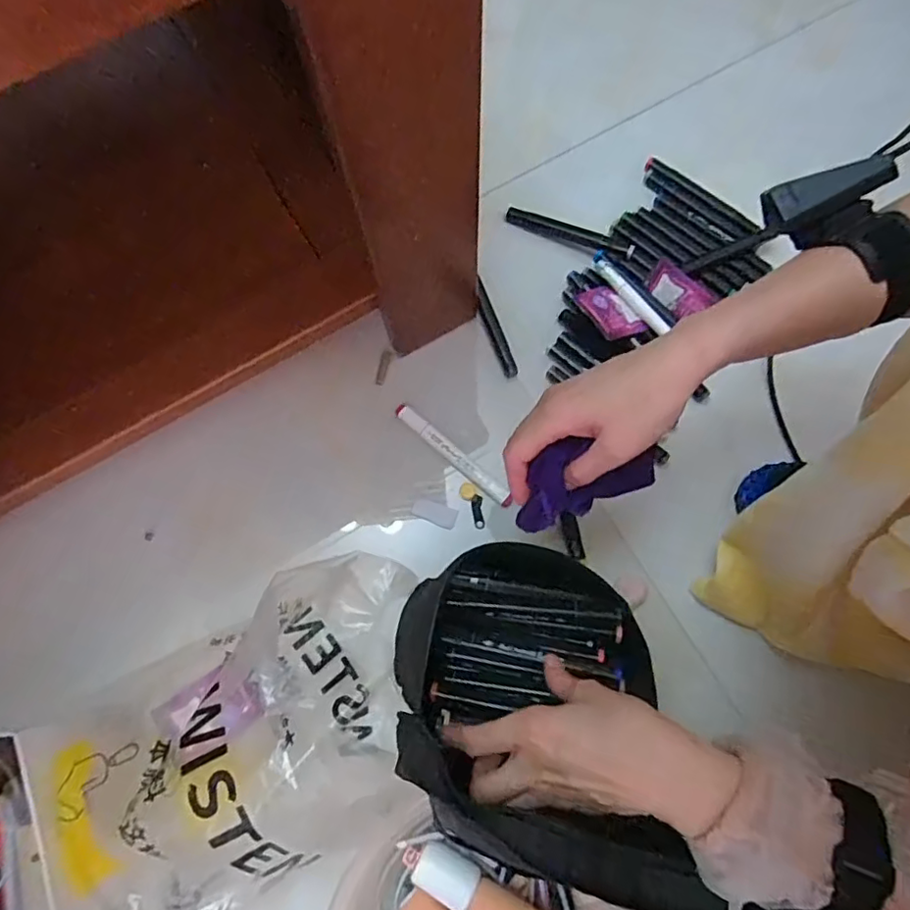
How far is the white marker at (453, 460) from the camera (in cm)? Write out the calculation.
Edge pixels: (397, 406), (510, 505)
Real size parallel to the image plane ≈ 15.4 cm
Size in pixels = √((510 - 397)² + (505 - 406)²) = 150 px
Focal length ≈ 570 px
Distance = focal length × real size / size in pixels = 570 × 15.4 / 150 = 58.5 cm
